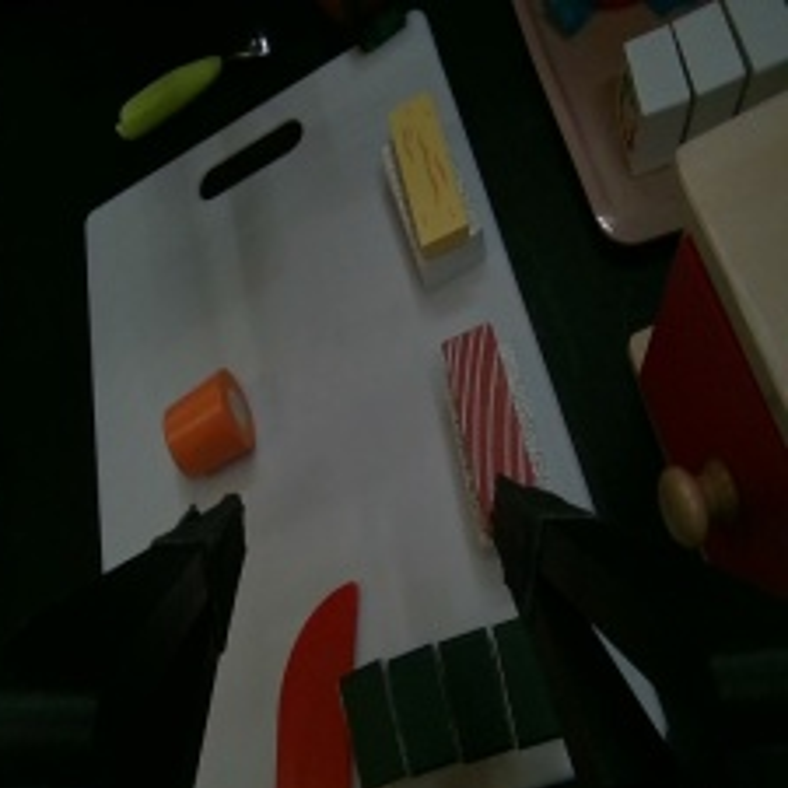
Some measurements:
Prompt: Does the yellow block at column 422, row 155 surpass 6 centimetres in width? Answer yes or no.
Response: no

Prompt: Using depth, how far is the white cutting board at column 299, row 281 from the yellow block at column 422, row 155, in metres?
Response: 0.089

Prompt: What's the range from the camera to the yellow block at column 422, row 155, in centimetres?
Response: 29.1

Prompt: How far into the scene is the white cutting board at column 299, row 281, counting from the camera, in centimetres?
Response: 33.1

